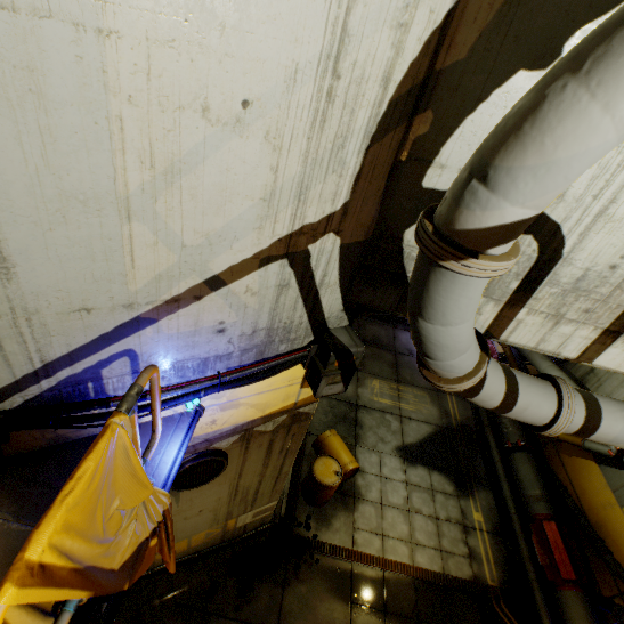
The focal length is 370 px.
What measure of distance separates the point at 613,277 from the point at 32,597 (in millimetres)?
4745

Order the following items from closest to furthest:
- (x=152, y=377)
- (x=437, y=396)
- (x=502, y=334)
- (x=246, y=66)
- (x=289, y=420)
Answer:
1. (x=246, y=66)
2. (x=152, y=377)
3. (x=502, y=334)
4. (x=289, y=420)
5. (x=437, y=396)

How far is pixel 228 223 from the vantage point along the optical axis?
2.66m

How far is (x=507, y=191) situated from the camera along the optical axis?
1.95 metres

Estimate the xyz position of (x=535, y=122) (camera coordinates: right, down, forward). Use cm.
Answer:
(107, -91, 178)

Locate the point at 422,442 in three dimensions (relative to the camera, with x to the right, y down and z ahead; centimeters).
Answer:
(343, 405, 1172)

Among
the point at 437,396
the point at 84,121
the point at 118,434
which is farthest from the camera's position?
the point at 437,396

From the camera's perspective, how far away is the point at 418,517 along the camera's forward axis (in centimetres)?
990

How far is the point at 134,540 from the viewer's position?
2905 millimetres

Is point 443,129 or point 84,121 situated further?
point 443,129

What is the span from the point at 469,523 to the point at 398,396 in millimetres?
4058

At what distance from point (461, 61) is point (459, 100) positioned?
253mm

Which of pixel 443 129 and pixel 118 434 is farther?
pixel 443 129

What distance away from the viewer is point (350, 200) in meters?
3.07

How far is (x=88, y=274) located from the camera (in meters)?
2.41

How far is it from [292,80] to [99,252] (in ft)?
5.45

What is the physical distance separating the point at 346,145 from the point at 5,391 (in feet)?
10.5

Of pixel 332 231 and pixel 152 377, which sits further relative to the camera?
pixel 332 231

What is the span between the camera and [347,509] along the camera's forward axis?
31.4 ft

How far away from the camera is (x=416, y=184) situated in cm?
313

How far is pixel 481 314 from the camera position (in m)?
3.88

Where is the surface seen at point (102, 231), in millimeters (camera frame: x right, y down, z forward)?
(-1348, -521, 2261)

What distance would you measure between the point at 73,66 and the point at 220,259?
146 cm
